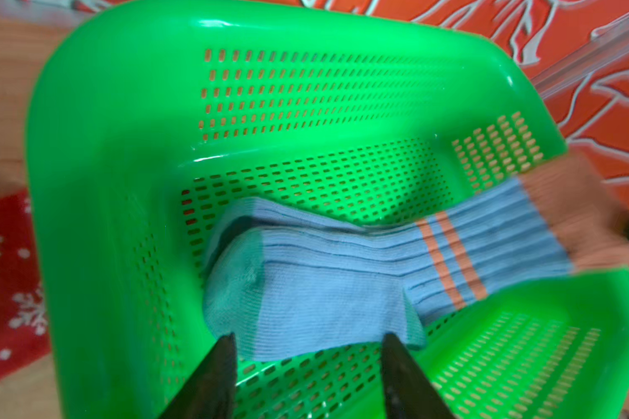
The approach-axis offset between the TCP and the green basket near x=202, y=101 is 102 millimetres.
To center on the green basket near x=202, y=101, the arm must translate left.
